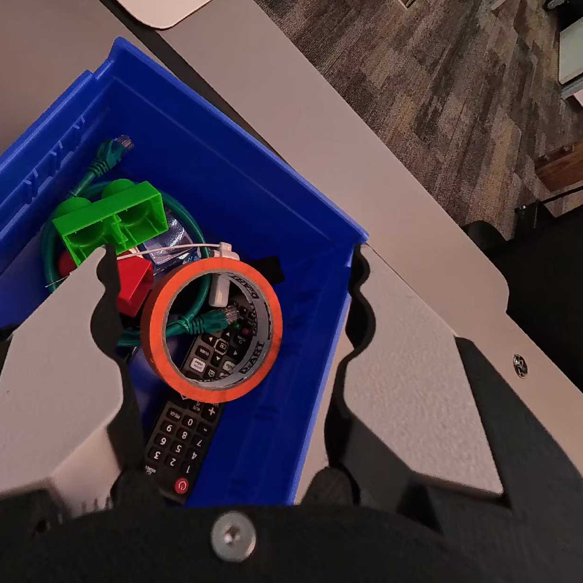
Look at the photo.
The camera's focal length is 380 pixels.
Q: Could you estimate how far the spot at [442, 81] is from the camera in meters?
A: Roughly 2.29 meters.
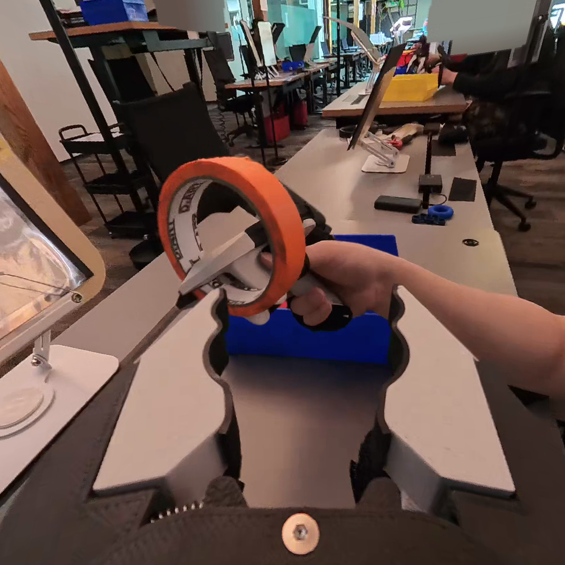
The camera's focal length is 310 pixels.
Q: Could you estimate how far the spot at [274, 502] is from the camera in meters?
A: Roughly 0.30 meters.
